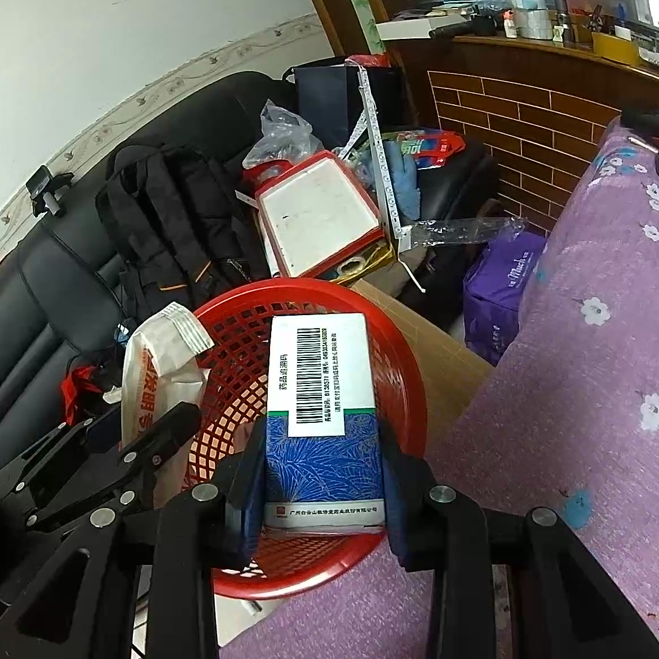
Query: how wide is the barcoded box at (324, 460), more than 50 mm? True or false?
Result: false
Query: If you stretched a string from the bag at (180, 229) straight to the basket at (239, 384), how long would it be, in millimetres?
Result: approximately 464 mm
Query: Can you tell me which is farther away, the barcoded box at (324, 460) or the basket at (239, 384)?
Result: the basket
